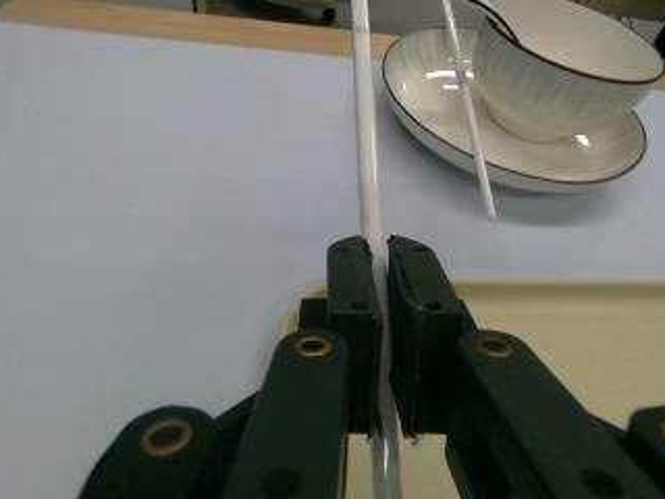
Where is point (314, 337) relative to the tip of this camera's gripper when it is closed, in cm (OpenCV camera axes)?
(-1.2, 0.7, -4.1)

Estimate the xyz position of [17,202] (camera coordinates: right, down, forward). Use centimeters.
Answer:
(-15.5, -2.3, 22.0)

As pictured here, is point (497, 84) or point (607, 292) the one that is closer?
point (607, 292)

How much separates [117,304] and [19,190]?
3.54 inches

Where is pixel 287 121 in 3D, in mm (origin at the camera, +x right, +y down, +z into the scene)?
(-29, -84, 296)

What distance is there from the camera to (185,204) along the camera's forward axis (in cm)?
23.6

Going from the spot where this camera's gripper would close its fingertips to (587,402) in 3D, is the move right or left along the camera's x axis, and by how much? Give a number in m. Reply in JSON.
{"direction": "right", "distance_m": 0.102}

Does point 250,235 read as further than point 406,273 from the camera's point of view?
Yes

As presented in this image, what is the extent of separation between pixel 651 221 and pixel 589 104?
94 millimetres

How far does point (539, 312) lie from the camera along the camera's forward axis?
0.728 ft

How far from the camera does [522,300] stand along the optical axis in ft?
0.73

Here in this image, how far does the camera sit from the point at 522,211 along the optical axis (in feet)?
0.90

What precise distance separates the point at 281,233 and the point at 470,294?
98mm

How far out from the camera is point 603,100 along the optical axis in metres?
0.25

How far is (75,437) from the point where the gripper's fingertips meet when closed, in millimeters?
124

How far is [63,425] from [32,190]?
0.416 ft

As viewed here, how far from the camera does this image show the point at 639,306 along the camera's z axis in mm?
234

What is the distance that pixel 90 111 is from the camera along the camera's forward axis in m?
0.27

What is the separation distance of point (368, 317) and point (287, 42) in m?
0.39

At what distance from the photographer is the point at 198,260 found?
214 mm

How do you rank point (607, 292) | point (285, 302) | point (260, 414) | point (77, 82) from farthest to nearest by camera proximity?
point (77, 82)
point (607, 292)
point (285, 302)
point (260, 414)

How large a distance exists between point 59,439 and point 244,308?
8.3cm

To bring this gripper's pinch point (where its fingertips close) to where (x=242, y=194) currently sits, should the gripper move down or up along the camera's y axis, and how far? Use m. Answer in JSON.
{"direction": "up", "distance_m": 0.038}

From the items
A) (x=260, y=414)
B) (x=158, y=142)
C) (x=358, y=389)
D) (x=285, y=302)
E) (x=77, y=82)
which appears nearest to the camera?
(x=260, y=414)

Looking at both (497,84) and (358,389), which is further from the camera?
(497,84)

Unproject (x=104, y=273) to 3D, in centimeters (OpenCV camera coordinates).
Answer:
(-10.3, 1.1, 20.2)

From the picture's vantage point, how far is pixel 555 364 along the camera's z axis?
0.20m
